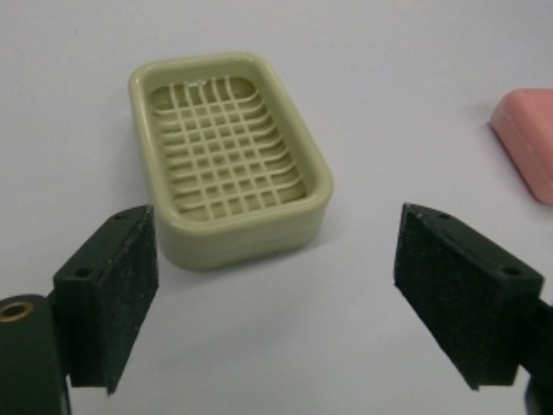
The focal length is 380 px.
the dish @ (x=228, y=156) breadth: 8.4cm
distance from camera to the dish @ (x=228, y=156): 20.6cm
